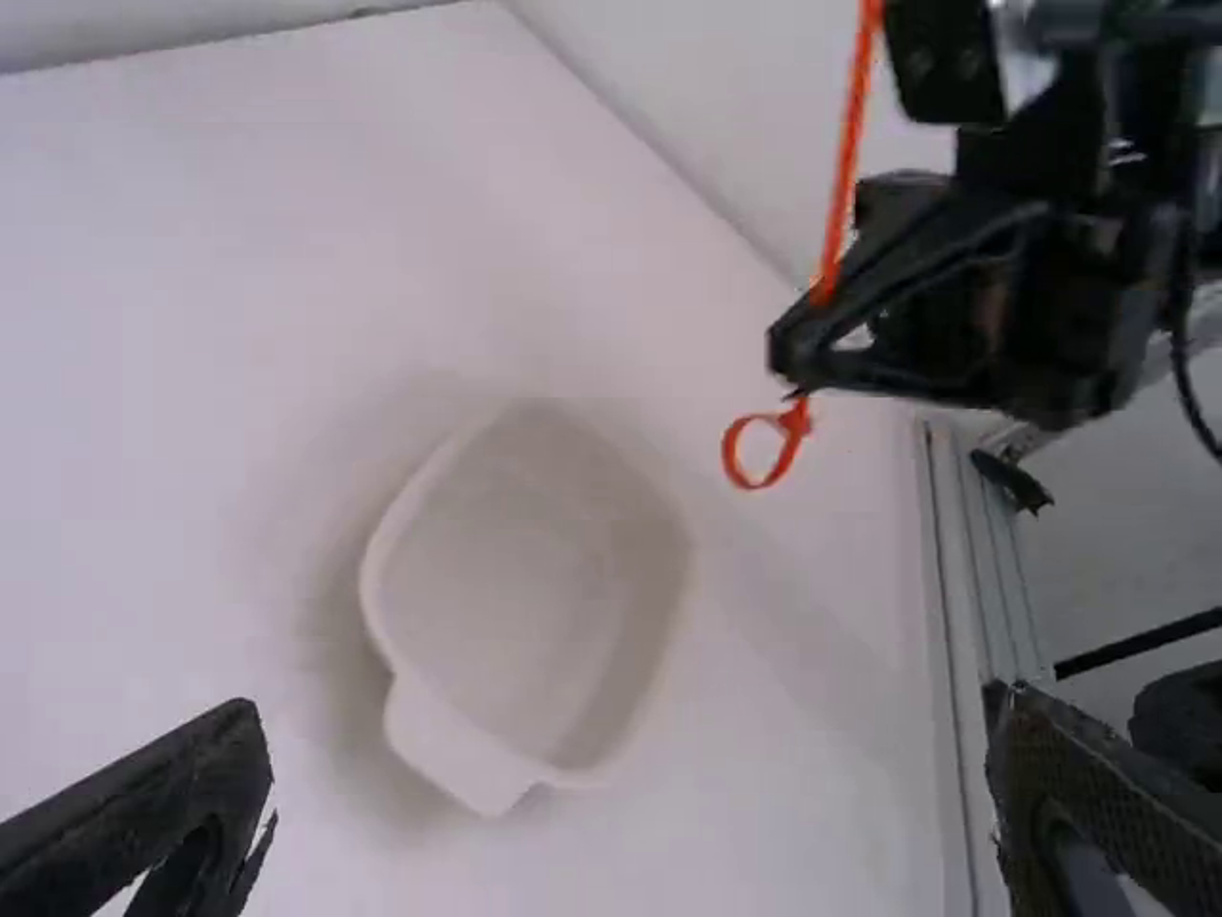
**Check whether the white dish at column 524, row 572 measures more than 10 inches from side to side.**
No.

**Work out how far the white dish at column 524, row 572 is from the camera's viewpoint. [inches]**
15 inches.

